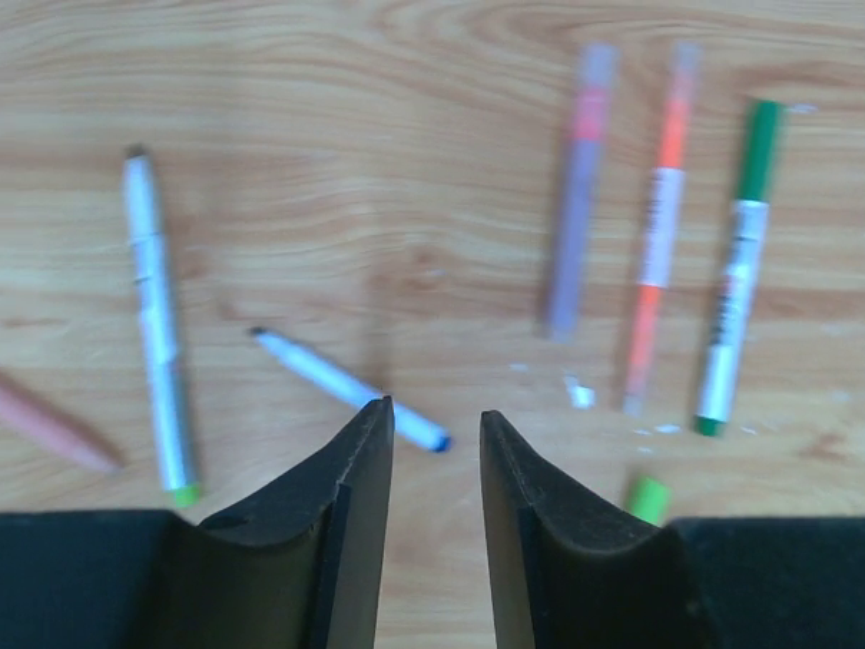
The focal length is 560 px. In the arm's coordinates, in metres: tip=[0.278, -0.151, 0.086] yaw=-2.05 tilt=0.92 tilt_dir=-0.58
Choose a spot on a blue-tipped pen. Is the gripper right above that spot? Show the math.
Blue-tipped pen: at (350, 391)
Going straight down, the gripper lands at: (412, 402)
Error right in the picture ≈ -0.024 m
Error up in the picture ≈ 0.005 m
Picture right, in the arm's axes = (cos(yaw), sin(yaw)) = (cos(-2.05), sin(-2.05)) = (-0.461, -0.887)
Picture up, in the arm's axes = (-sin(yaw), cos(yaw)) = (0.887, -0.461)
Move = error right · picture right + error up · picture up = -0.024 · (-0.461, -0.887) + 0.005 · (0.887, -0.461) = (0.015, 0.019) m
Goal = tip + move = (0.278, -0.151) + (0.015, 0.019) = (0.293, -0.132) m
Length of the move = √(0.015² + 0.019²) = 0.024 m
Lined up (within 0.02 m)? 0.024 ≥ 0.02, so no
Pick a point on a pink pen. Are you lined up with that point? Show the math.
Pink pen: at (35, 419)
Going straight down, the gripper lands at: (412, 402)
Error right in the picture ≈ -0.139 m
Error up in the picture ≈ -0.008 m
Picture right, in the arm's axes = (cos(yaw), sin(yaw)) = (cos(-2.05), sin(-2.05)) = (-0.461, -0.887)
Picture up, in the arm's axes = (-sin(yaw), cos(yaw)) = (0.887, -0.461)
Move = error right · picture right + error up · picture up = -0.139 · (-0.461, -0.887) + (-0.008) · (0.887, -0.461) = (0.057, 0.127) m
Goal = tip + move = (0.278, -0.151) + (0.057, 0.127) = (0.335, -0.024) m
Length of the move = √(0.057² + 0.127²) = 0.139 m
Lined up (within 0.02 m)? 0.139 ≥ 0.02, so no
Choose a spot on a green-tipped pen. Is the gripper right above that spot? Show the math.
Green-tipped pen: at (158, 345)
Going straight down, the gripper lands at: (412, 402)
Error right in the picture ≈ -0.094 m
Error up in the picture ≈ 0.020 m
Picture right, in the arm's axes = (cos(yaw), sin(yaw)) = (cos(-2.05), sin(-2.05)) = (-0.461, -0.887)
Picture up, in the arm's axes = (-sin(yaw), cos(yaw)) = (0.887, -0.461)
Move = error right · picture right + error up · picture up = -0.094 · (-0.461, -0.887) + 0.020 · (0.887, -0.461) = (0.061, 0.074) m
Goal = tip + move = (0.278, -0.151) + (0.061, 0.074) = (0.339, -0.077) m
Length of the move = √(0.061² + 0.074²) = 0.096 m
Lined up (within 0.02 m)? 0.096 ≥ 0.02, so no
